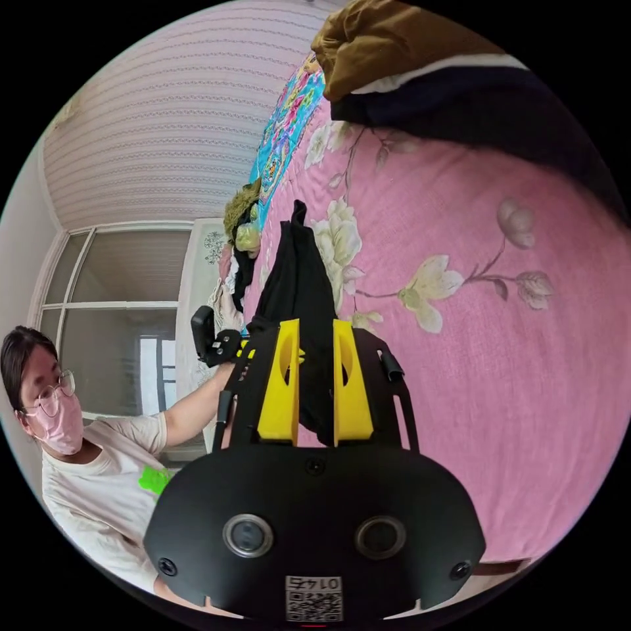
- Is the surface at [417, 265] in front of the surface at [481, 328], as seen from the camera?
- no
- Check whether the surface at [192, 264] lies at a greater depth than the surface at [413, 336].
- yes
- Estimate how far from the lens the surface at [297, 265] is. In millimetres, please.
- In this image, the depth of the surface at [297, 265] is roughly 331 mm.
